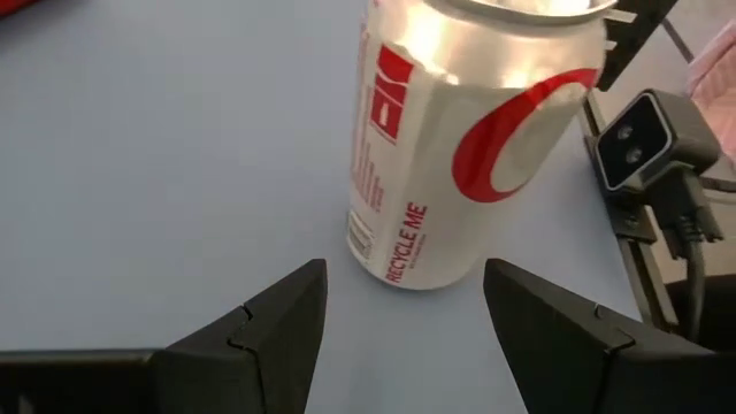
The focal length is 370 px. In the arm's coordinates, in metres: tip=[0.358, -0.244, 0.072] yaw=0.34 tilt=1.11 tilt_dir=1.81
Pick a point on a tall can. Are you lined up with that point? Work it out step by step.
Tall can: pixel (478, 68)
Where the gripper would land, going straight down: (367, 360)
Gap right in the picture ≈ 0.005 m
Gap up in the picture ≈ 0.023 m
Picture right, in the arm's axes = (cos(yaw), sin(yaw)) = (cos(0.34), sin(0.34)) = (0.943, 0.333)
Picture up, in the arm's axes = (-sin(yaw), cos(yaw)) = (-0.333, 0.943)
Move = gap right × picture right + gap up × picture up = 0.005 × (0.943, 0.333) + 0.023 × (-0.333, 0.943) = (-0.003, 0.023) m
Target = tip + move = (0.358, -0.244) + (-0.003, 0.023) = (0.355, -0.221) m
Length of the move = √((-0.003)² + 0.023²) = 0.023 m
Lined up (within 0.02 m)? 0.023 ≥ 0.02, so no
